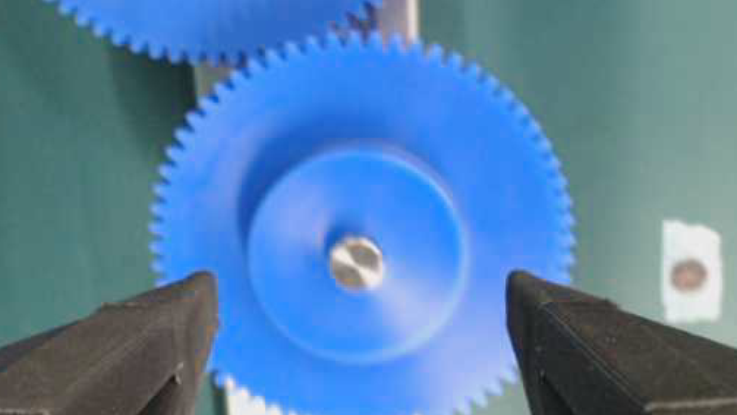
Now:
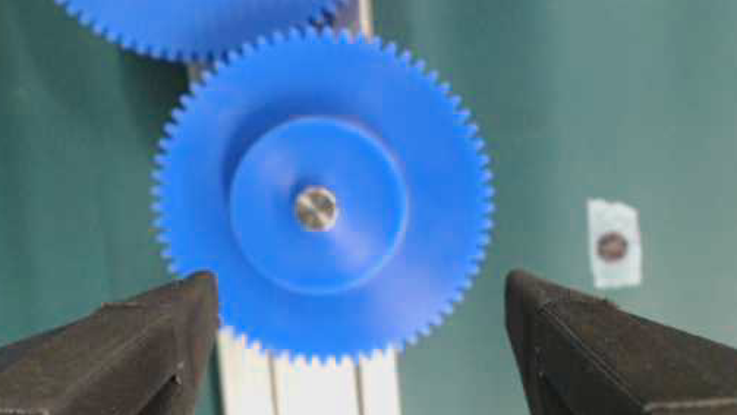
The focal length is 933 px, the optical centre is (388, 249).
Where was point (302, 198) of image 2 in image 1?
[339, 251]
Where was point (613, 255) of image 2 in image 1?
[689, 285]
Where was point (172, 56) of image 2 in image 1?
[175, 57]
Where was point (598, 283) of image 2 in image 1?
[669, 315]
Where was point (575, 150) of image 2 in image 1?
[652, 163]
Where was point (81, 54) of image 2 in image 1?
[63, 38]
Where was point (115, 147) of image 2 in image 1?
[105, 149]
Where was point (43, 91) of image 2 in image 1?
[18, 81]
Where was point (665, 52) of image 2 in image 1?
out of view
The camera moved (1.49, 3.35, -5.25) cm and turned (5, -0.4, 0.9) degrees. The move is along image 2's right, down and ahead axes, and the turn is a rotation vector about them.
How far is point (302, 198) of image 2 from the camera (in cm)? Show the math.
Same point in image 1: (339, 251)
Lens distortion: small
With the camera's turn undone = (339, 251) rotated by (-5, 0.4, -0.9) degrees = (346, 333)
Shift in y = 333 - 198 = 135 px
Pixels from centre = 333 - 249 = 84 px
Depth = (focal length × move down - pixels from centre × move ahead) / shift = (933 × 3.35 - 84 × (-5.25)) / 135 = (3125.55 - (-441)) / 135 = 3566.55 / 135 = 26.4 cm
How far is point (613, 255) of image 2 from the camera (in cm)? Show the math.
Same point in image 1: (689, 285)
Lens distortion: small
With the camera's turn undone = (689, 285) rotated by (-5, 0.4, -0.9) degrees = (700, 362)
Shift in y = 362 - 255 = 107 px
Pixels from centre = 362 - 249 = 113 px
Depth = (focal length × move down - pixels from centre × move ahead) / shift = (933 × 3.35 - 113 × (-5.25)) / 107 = (3125.55 - (-593.25)) / 107 = 3718.8 / 107 = 34.8 cm
